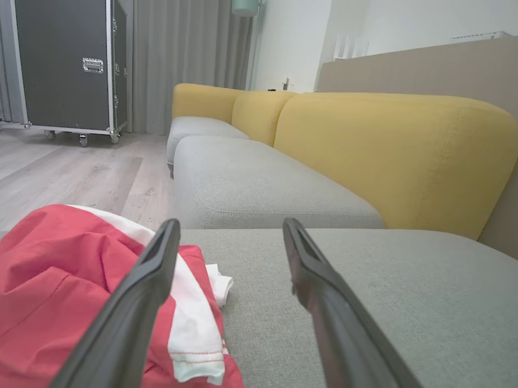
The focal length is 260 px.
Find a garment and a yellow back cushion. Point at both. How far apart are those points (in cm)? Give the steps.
Garment: at (12, 314), depth ~ 15.4 cm
Yellow back cushion: at (417, 151), depth ~ 70.5 cm
Gap in the image plane ~ 67.6 cm
Depth gap = 70.5 - 15.4 = 55.1 cm
Straight-line distance = sqrt(gap in the image plane**2 + depth gap**2) = sqrt(67.6**2 + 55.1**2) = 87.2 cm
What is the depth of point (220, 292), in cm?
26.6
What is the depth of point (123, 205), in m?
1.340
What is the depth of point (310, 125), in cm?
126.7
